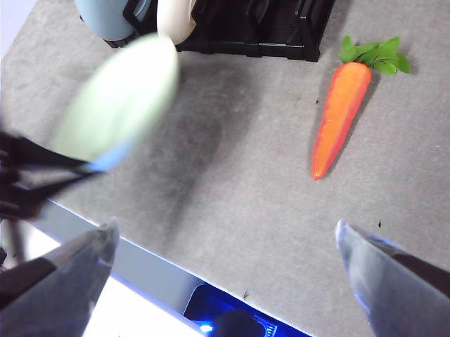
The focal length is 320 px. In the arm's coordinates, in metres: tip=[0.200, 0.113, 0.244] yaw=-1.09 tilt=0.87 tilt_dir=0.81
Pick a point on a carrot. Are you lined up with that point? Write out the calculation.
Carrot: at (350, 81)
Going straight down, the gripper lands at: (309, 281)
Gap right in the picture ≈ 0.072 m
Gap up in the picture ≈ 0.203 m
Picture right, in the arm's axes = (cos(yaw), sin(yaw)) = (cos(-1.09), sin(-1.09)) = (0.462, -0.887)
Picture up, in the arm's axes = (-sin(yaw), cos(yaw)) = (0.887, 0.462)
Move = gap right · picture right + gap up · picture up = 0.072 · (0.462, -0.887) + 0.203 · (0.887, 0.462) = (0.213, 0.030) m
Goal = tip + move = (0.200, 0.113) + (0.213, 0.030) = (0.413, 0.143) m
Length of the move = √(0.213² + 0.030²) = 0.215 m
Lined up (within 0.02 m)? 0.215 ≥ 0.02, so no
